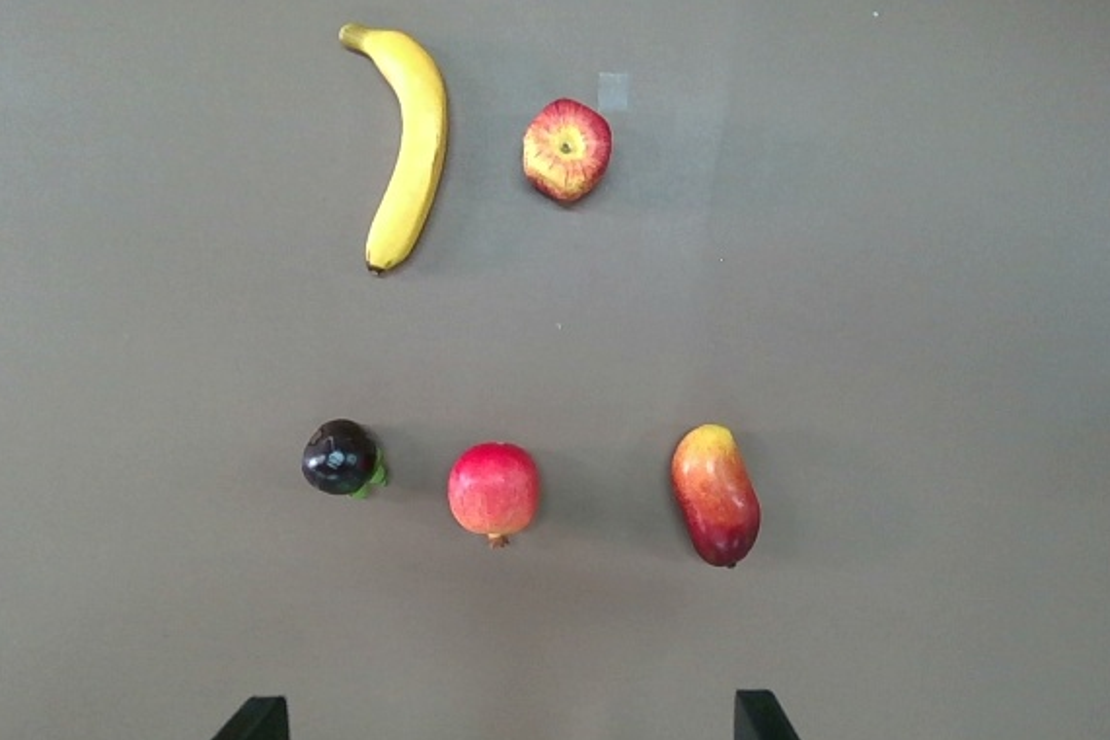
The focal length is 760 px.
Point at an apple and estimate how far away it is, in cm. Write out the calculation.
Position in the image: (569, 135)
Edges: (544, 193), (587, 108)
Apparent size = sqrt((587 - 544)^2 + (193 - 108)^2) = 95 px
Physical size ≈ 6.9 cm
Distance from the camera = focal length * physical size / apparent size = 760 * 6.9 / 95 = 55.2 cm
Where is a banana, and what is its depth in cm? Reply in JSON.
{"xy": [406, 65], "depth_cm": 57.9}
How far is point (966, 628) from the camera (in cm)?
69.1
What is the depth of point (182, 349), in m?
0.65
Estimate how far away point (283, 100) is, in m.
0.61
